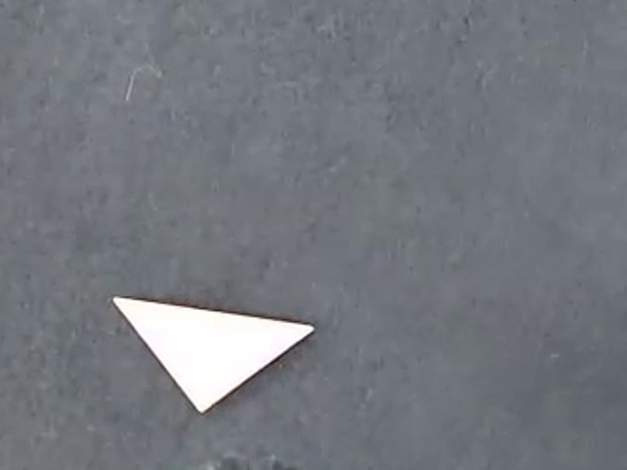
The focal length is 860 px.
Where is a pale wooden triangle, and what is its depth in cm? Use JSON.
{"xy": [214, 346], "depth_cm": 21.8}
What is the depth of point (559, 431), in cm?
23.9
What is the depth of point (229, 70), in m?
0.21
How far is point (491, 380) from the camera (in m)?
0.23
